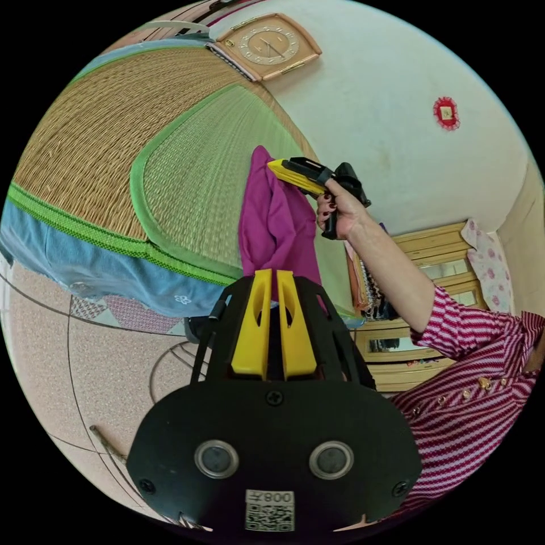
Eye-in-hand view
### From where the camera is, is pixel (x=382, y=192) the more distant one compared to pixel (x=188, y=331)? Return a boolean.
True

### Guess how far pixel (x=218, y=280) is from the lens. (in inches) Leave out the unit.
7.6

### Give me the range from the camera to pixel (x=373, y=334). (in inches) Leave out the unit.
65.3

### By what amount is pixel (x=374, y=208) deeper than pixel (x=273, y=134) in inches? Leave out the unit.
38.1

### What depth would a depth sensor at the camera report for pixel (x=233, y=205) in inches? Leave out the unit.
9.5

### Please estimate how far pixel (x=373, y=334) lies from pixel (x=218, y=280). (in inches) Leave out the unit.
81.3

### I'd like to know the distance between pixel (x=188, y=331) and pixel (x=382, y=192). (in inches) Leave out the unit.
74.3

